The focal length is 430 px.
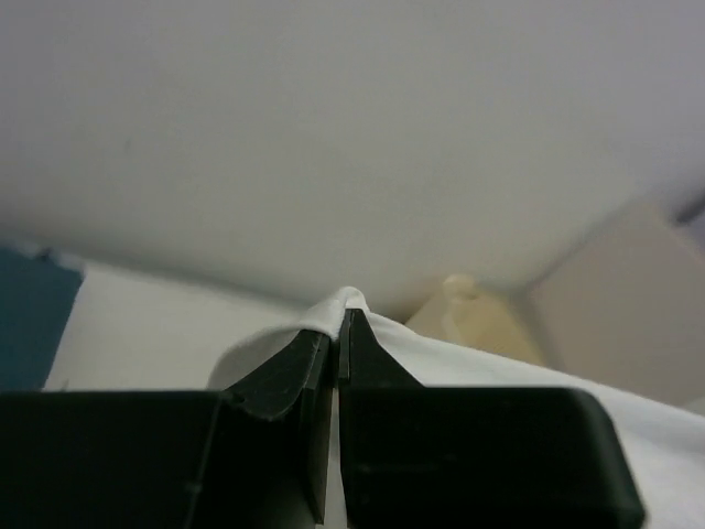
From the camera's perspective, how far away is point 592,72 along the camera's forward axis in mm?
603

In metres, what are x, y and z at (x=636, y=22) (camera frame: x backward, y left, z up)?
(-0.554, -0.366, 0.323)

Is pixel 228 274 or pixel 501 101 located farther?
pixel 228 274

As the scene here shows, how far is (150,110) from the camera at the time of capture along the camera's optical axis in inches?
22.36

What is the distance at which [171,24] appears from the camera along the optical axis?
49.6cm

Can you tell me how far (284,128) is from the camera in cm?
61.7

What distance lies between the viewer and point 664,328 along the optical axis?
0.788 m

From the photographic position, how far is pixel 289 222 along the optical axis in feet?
2.481

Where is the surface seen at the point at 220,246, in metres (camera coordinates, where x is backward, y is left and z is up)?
(-0.775, 0.242, 0.043)

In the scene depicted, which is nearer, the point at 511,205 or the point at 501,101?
the point at 501,101

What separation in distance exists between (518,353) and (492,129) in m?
0.542

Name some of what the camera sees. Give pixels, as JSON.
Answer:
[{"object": "plain white cloth short-sleeved t-shirt", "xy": [655, 435]}]

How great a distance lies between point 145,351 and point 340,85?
44.9cm

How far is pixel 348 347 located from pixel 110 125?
61.1 cm

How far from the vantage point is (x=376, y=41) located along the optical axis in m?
0.538

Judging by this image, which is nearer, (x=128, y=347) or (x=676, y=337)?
(x=128, y=347)

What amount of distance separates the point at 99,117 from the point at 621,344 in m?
0.977

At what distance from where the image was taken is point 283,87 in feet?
1.873
